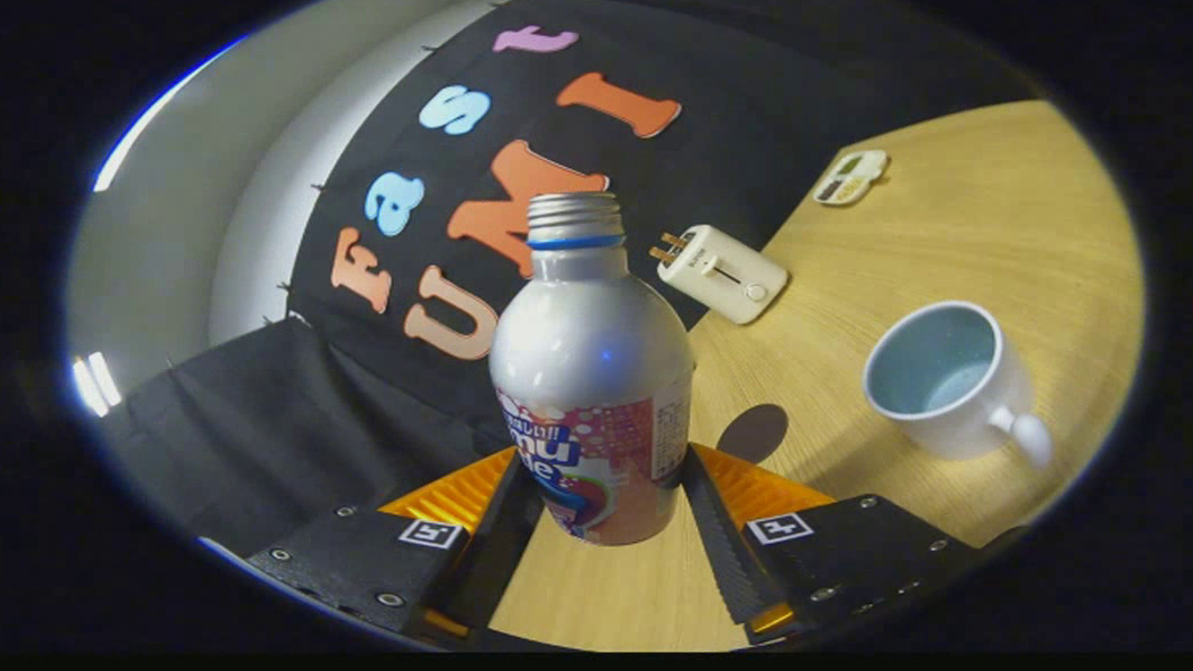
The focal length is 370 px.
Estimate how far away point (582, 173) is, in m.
0.819
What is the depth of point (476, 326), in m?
1.025
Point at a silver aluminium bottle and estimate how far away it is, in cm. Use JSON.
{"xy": [589, 351], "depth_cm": 9.8}
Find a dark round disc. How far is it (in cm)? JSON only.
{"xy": [756, 430], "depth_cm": 34.0}
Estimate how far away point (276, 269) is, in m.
1.356
